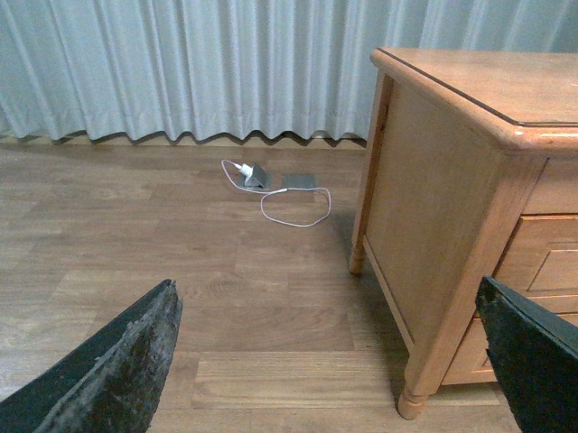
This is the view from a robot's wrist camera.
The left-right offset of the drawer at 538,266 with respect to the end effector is 27.5 cm right.
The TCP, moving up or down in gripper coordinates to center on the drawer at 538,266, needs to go 17.7 cm down.
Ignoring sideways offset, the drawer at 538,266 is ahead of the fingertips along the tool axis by 24.7 cm.
